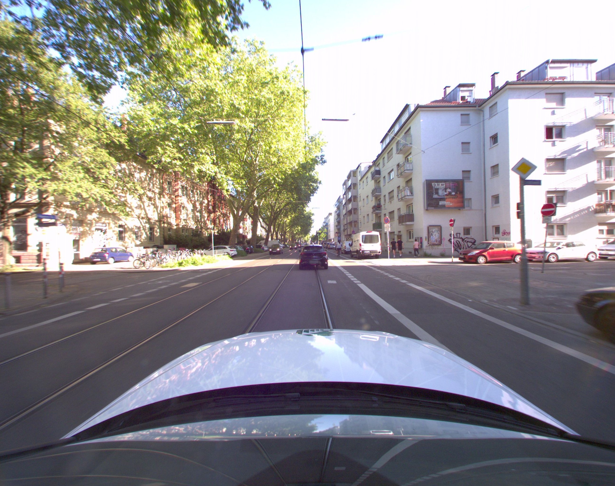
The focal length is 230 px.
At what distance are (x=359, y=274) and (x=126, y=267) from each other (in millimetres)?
17996

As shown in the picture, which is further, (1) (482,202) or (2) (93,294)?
(1) (482,202)

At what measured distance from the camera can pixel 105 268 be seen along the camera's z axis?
1683cm

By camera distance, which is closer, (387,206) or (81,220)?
(81,220)

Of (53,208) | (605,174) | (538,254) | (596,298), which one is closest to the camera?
(596,298)

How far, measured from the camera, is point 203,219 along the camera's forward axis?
4636cm

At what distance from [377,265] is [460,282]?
21.6ft

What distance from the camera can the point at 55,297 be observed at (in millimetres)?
7620

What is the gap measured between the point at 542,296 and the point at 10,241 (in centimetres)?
2861

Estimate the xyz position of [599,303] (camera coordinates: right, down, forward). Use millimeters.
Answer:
(4778, 1020, 3823)

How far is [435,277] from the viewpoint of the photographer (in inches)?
389

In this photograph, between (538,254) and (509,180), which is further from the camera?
(509,180)

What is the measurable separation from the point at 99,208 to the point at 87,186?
9.24m

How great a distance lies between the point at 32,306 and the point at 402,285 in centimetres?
1157

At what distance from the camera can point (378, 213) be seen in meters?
36.6

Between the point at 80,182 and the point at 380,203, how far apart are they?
32413 millimetres

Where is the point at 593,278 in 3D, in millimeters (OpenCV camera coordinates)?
(10581, 1367, 8650)

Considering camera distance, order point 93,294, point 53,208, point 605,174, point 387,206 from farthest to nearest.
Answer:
point 387,206 > point 605,174 > point 53,208 > point 93,294

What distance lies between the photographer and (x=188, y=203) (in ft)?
129

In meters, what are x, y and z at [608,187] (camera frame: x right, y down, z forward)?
(24.31, -4.38, 18.89)

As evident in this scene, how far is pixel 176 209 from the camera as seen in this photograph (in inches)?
1422

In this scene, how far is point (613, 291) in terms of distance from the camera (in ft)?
11.9

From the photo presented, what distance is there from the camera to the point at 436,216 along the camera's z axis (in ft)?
72.5
